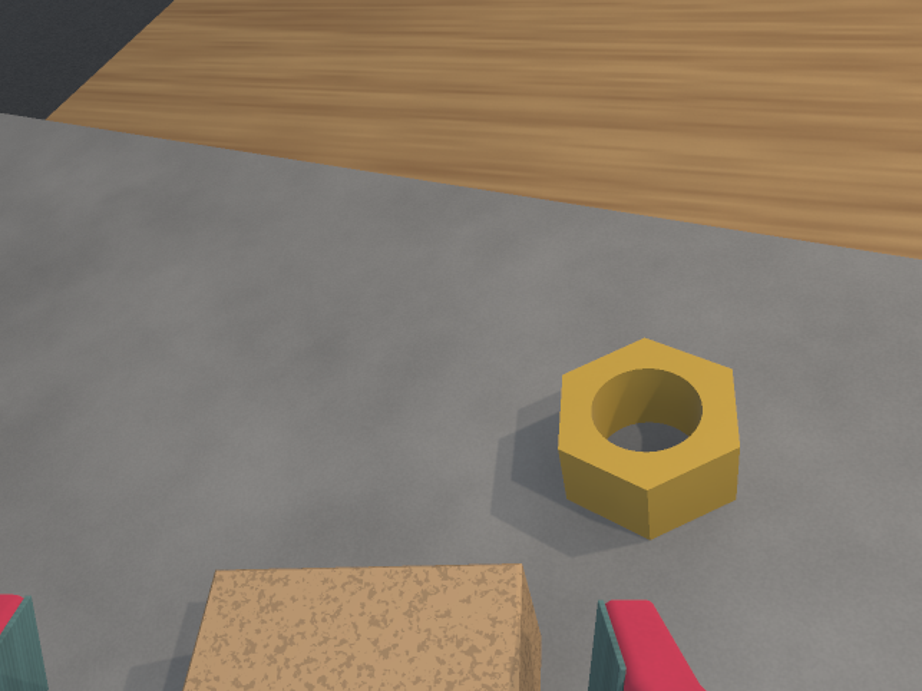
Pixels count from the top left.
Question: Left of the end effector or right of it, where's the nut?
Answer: Right

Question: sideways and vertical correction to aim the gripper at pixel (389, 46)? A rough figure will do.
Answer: 1 cm to the right, then 8 cm up

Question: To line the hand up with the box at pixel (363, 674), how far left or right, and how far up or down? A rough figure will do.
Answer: 1 cm to the right, then 2 cm down

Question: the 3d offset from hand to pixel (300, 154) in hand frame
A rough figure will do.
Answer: 3 cm to the left, then 4 cm up, then 24 cm forward

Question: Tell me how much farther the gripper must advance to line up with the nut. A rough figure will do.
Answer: 9 cm

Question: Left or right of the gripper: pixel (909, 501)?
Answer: Right

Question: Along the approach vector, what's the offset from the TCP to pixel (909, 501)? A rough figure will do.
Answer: 6 cm

